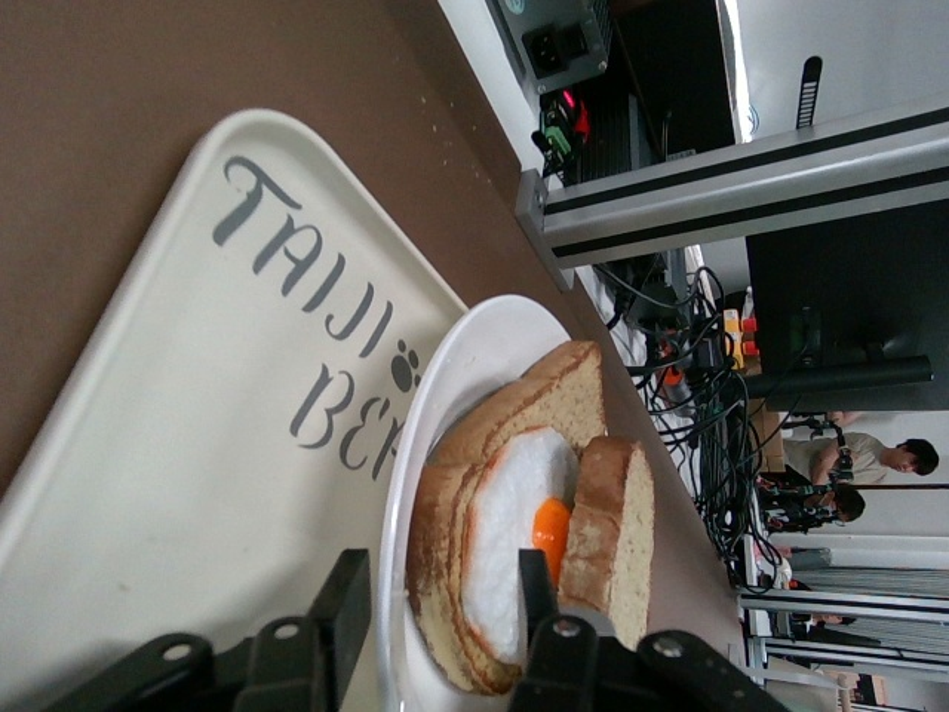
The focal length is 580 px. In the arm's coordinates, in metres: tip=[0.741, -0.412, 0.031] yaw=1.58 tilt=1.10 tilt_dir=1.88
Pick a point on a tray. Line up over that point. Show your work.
Tray: at (212, 453)
Spot straight below the gripper: (408, 576)
Offset right in the image: about -0.051 m
Offset up in the image: about 0.035 m
Image right, in the arm's axes = (cos(yaw), sin(yaw)) = (cos(1.58), sin(1.58)) = (-0.009, 1.000)
Image up, in the arm's axes = (-sin(yaw), cos(yaw)) = (-1.000, -0.009)
Move = offset right * image right + offset up * image up = -0.051 * (-0.009, 1.000) + 0.035 * (-1.000, -0.009) = (-0.035, -0.051) m
New position = tip + move = (0.741, -0.412) + (-0.035, -0.051) = (0.706, -0.463) m
Length of the move = sqrt((-0.035)^2 + (-0.051)^2) = 0.062 m
Lined up before the move (within 0.02 m)? 0.062 >= 0.02, so no
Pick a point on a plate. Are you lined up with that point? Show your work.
Plate: at (498, 340)
Spot straight below the gripper: (408, 576)
Offset right in the image: about 0.061 m
Offset up in the image: about 0.082 m
Image right, in the arm's axes = (cos(yaw), sin(yaw)) = (cos(1.58), sin(1.58)) = (-0.009, 1.000)
Image up, in the arm's axes = (-sin(yaw), cos(yaw)) = (-1.000, -0.009)
Move = offset right * image right + offset up * image up = 0.061 * (-0.009, 1.000) + 0.082 * (-1.000, -0.009) = (-0.083, 0.060) m
New position = tip + move = (0.741, -0.412) + (-0.083, 0.060) = (0.658, -0.352) m
Length of the move = sqrt((-0.083)^2 + 0.060^2) = 0.102 m
Lined up (within 0.02 m)? 0.102 >= 0.02, so no
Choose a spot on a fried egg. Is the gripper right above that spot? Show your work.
Fried egg: at (531, 470)
Spot straight below the gripper: (408, 576)
Offset right in the image: about 0.063 m
Offset up in the image: about 0.029 m
Image right, in the arm's axes = (cos(yaw), sin(yaw)) = (cos(1.58), sin(1.58)) = (-0.009, 1.000)
Image up, in the arm's axes = (-sin(yaw), cos(yaw)) = (-1.000, -0.009)
Move = offset right * image right + offset up * image up = 0.063 * (-0.009, 1.000) + 0.029 * (-1.000, -0.009) = (-0.030, 0.063) m
New position = tip + move = (0.741, -0.412) + (-0.030, 0.063) = (0.711, -0.349) m
Length of the move = sqrt((-0.030)^2 + 0.063^2) = 0.070 m
Lined up (within 0.02 m)? 0.070 >= 0.02, so no
